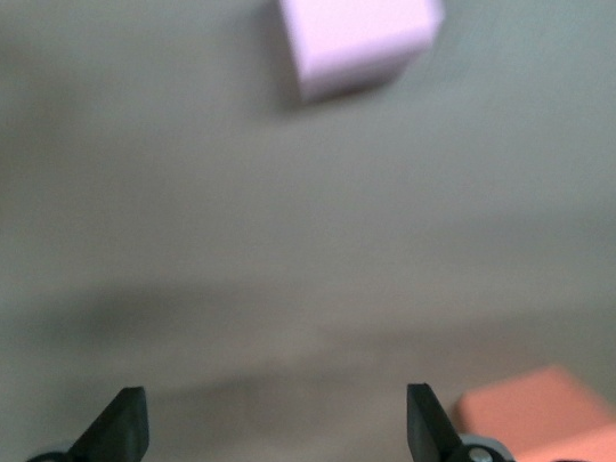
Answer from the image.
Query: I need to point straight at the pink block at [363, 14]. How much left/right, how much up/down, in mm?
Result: 33 millimetres to the right, 145 millimetres up
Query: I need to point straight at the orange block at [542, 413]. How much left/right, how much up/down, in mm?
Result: 137 millimetres to the right, 47 millimetres down
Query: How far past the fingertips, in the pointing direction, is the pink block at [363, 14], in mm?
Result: 31 millimetres
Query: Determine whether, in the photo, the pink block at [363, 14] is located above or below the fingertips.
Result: above
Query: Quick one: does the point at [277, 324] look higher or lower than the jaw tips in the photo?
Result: higher
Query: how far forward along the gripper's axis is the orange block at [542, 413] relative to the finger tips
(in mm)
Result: 65 millimetres
